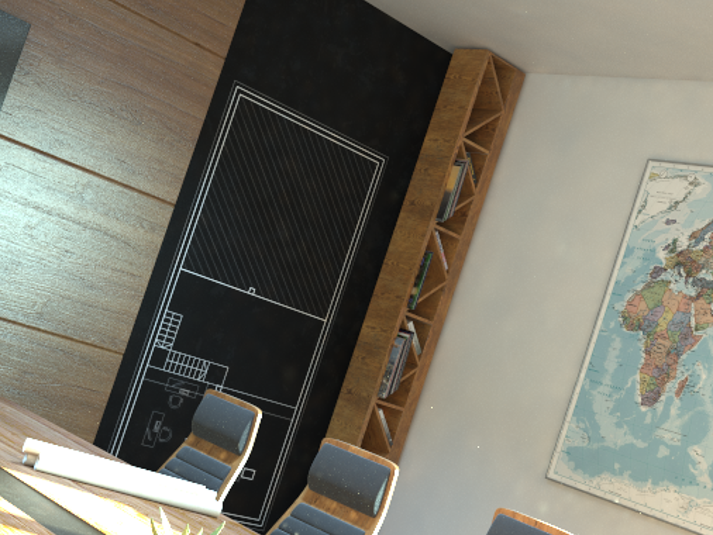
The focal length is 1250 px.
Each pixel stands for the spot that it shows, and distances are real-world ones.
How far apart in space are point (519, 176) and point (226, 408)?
3871 mm

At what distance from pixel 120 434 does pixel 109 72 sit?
7.12 feet

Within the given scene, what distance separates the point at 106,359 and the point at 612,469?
9.92 feet

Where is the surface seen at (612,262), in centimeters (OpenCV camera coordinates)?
(158, -3, 766)

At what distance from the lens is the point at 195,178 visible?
766 cm

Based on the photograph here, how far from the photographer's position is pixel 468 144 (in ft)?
27.7

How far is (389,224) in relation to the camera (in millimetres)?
8711

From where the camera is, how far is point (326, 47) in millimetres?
8140

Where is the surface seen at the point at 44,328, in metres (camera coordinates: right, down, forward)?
(-1.76, 0.35, 7.07)

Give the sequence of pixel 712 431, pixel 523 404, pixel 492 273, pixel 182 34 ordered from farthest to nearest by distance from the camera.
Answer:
1. pixel 492 273
2. pixel 523 404
3. pixel 182 34
4. pixel 712 431

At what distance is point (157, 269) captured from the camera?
759 cm

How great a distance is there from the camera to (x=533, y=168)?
27.5 ft

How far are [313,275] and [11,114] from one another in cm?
239

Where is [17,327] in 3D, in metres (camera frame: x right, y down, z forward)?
(-1.88, 0.33, 6.97)

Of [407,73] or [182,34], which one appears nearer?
[182,34]

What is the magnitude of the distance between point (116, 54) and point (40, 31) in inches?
18.3

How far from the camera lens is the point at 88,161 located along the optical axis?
23.3ft

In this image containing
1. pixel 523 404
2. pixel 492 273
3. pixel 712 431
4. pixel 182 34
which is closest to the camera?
pixel 712 431

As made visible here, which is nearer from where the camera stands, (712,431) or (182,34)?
(712,431)

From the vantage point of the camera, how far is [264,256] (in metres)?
8.08

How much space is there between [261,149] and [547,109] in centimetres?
199

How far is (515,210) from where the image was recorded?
8385 mm

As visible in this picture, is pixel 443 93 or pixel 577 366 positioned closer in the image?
pixel 577 366
